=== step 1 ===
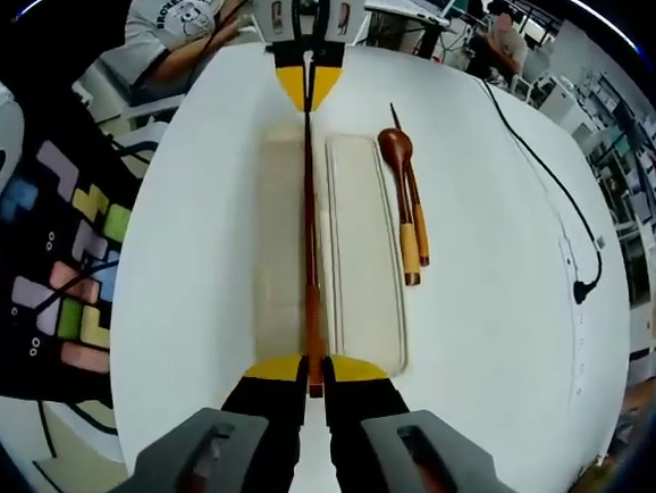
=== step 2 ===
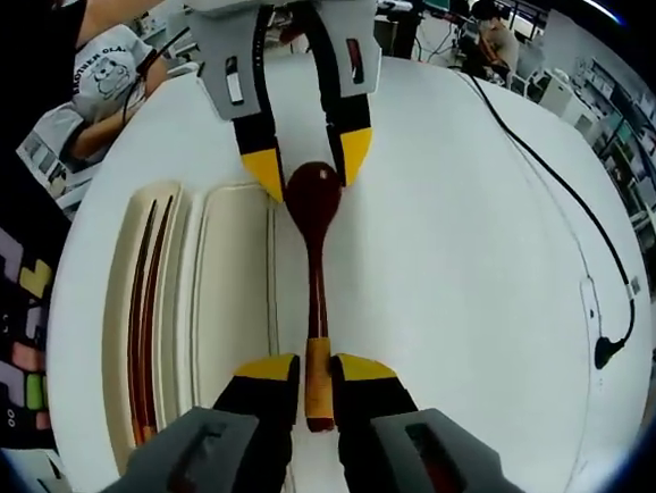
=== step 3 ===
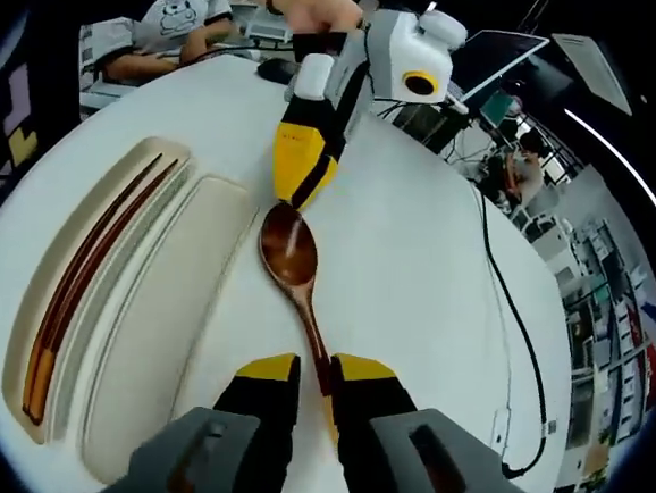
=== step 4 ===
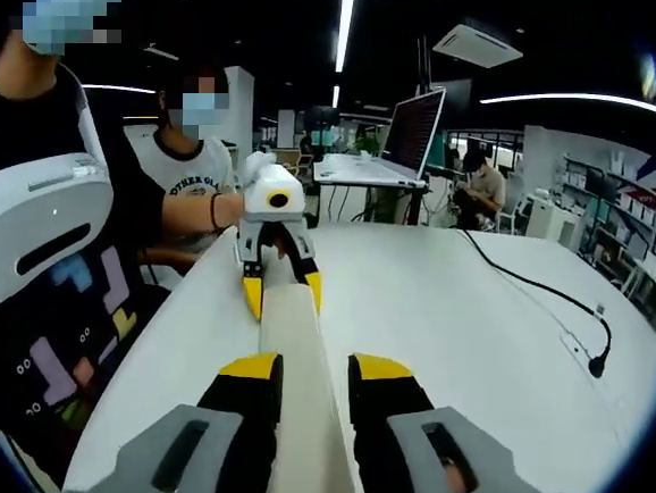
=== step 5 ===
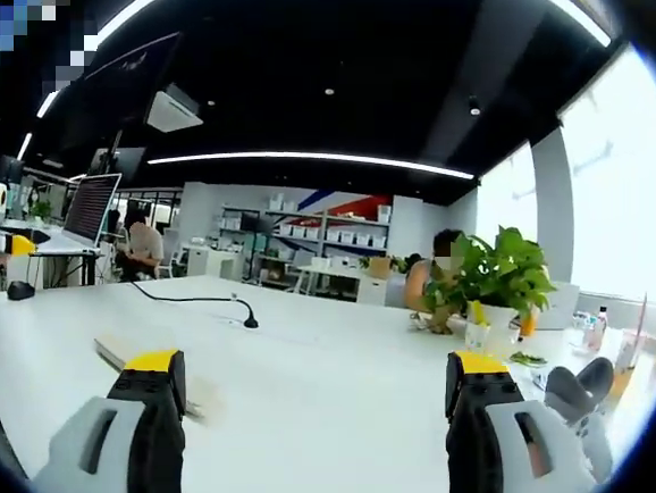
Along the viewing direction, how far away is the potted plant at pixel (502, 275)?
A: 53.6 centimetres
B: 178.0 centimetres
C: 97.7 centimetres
A
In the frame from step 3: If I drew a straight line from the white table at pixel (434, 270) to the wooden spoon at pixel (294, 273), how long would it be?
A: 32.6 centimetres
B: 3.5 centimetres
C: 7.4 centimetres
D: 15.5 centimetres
D
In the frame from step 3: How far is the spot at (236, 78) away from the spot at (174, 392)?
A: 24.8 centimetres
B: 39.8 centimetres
B
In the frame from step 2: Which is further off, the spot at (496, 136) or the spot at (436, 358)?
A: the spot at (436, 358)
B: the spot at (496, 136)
B
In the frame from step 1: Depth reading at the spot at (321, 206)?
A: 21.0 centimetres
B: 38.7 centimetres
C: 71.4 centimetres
A
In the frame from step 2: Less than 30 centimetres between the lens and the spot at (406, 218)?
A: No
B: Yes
B
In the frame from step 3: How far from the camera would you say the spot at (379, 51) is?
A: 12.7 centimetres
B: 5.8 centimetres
A
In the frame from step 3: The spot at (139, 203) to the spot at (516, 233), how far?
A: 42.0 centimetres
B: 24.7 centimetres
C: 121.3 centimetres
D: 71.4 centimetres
D
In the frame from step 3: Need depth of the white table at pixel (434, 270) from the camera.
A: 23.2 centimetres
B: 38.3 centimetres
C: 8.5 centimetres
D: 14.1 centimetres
A
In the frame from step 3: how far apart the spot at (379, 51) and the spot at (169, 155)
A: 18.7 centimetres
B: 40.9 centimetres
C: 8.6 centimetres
A
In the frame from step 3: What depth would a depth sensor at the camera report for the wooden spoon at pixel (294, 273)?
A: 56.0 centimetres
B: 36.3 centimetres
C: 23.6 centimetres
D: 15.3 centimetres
D
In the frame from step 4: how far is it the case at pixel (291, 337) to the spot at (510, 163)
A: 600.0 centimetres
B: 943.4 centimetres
A
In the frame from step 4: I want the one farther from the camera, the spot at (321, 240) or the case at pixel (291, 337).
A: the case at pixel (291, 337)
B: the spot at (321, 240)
B
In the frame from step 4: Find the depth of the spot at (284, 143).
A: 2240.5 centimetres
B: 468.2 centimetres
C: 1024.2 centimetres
B
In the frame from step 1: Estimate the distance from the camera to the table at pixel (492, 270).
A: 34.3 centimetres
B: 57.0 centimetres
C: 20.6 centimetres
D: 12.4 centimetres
C
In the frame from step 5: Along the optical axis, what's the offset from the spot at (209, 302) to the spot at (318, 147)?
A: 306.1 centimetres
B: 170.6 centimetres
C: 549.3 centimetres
A
